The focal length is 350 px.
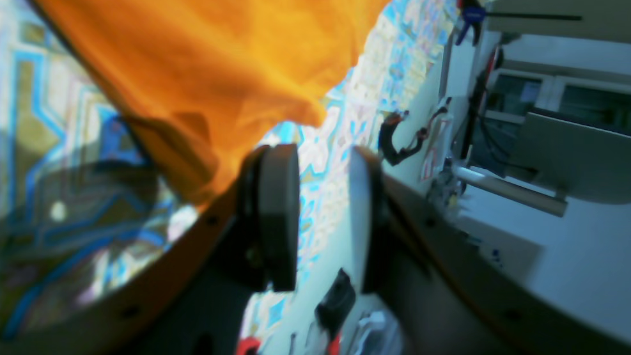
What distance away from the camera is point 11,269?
127 mm

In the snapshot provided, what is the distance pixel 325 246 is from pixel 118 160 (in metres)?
0.279

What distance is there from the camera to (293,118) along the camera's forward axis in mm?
249

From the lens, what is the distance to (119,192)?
0.156 m

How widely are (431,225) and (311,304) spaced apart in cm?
36.5

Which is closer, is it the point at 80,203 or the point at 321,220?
the point at 80,203

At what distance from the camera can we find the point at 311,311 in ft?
1.409

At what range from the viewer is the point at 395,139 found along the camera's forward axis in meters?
0.485

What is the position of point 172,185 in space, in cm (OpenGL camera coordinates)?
(-7.3, -0.4, -18.0)

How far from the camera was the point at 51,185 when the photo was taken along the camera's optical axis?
5.15 inches

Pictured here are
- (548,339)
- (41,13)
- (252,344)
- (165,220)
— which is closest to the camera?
(548,339)

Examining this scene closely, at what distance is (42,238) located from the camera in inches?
5.25

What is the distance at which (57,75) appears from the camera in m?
0.122

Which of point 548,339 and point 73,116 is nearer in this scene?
point 548,339

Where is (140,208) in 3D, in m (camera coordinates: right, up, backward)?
(-0.084, -0.015, -0.169)

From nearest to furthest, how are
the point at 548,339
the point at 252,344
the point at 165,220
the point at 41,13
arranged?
the point at 548,339
the point at 41,13
the point at 165,220
the point at 252,344

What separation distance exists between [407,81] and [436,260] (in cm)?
41.2

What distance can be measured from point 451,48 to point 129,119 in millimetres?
560

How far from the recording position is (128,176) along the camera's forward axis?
158 millimetres

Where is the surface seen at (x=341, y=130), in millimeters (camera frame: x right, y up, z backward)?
(24, 44, -330)

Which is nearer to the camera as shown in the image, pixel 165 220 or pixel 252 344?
pixel 165 220

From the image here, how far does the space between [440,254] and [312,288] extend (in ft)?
1.159

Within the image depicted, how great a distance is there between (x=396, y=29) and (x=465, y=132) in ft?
2.128
